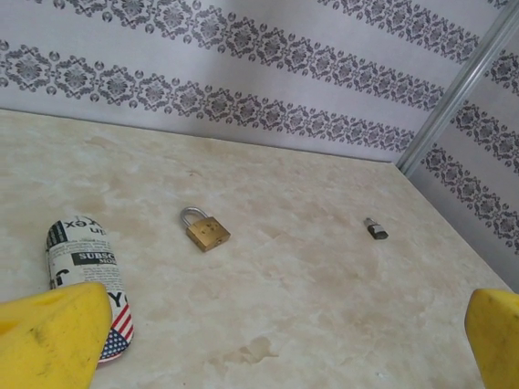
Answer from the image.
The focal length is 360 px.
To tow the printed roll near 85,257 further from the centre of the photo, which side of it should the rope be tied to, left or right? Left
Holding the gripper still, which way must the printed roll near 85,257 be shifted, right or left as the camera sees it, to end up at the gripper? Right
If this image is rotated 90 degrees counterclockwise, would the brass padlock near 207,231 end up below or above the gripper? Below
